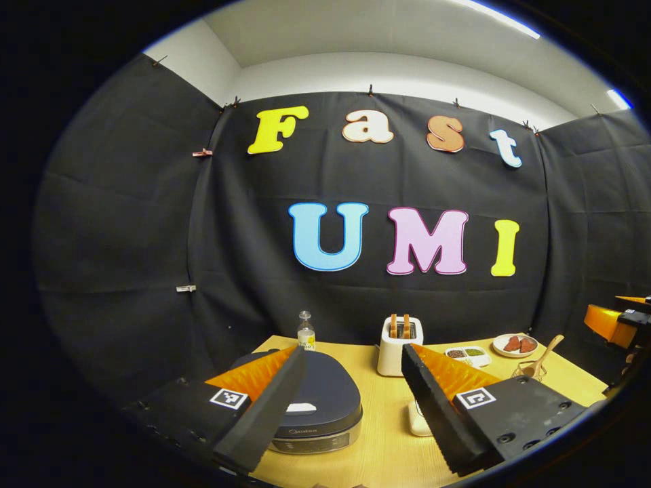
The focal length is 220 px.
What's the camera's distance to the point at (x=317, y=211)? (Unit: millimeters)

904

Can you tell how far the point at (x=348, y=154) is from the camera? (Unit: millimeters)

891

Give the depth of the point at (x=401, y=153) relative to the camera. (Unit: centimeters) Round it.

84

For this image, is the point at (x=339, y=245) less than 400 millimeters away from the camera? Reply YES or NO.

NO

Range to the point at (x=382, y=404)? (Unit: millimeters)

390

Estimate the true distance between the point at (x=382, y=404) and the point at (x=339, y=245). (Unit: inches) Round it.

27

